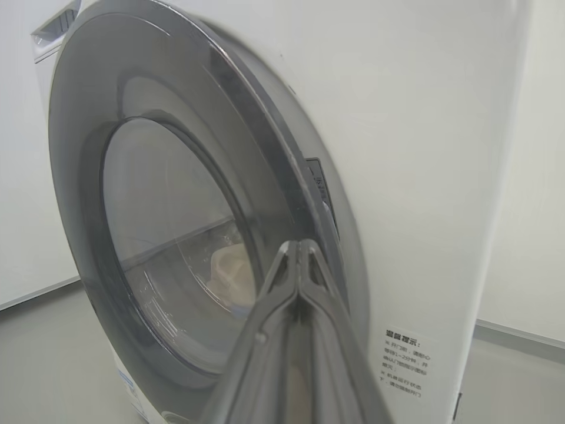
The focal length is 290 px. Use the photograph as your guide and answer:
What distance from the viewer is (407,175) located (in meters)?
0.139

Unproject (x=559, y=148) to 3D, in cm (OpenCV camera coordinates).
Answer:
(58.4, -13.5, 55.8)

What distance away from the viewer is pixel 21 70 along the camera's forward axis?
35.88 inches

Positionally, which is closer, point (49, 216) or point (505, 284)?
point (505, 284)

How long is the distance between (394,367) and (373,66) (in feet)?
0.564

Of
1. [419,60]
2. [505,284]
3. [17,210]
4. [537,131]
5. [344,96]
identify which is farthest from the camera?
[17,210]

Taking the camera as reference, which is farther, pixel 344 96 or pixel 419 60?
pixel 344 96

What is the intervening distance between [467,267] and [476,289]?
13 mm

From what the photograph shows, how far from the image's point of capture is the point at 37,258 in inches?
41.59

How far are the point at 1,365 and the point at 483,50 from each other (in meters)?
1.207

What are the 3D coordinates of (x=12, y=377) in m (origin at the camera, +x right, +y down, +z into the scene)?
(-0.707, 0.434, 0.763)

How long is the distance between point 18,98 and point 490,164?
1.272 meters

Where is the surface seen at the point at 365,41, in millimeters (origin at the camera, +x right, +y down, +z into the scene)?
(39, -79, 131)

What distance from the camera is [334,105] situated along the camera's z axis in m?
0.148

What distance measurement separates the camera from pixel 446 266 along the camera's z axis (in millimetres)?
142

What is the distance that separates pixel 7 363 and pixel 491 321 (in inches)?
52.34

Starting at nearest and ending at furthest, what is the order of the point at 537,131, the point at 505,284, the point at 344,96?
the point at 344,96 < the point at 537,131 < the point at 505,284

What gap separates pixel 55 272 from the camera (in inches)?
43.81

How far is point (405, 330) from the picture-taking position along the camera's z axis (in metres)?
0.164

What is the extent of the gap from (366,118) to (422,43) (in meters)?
0.039

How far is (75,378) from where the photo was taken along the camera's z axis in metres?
0.756

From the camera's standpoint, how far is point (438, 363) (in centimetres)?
15.9

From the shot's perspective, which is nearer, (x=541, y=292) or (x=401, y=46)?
(x=401, y=46)
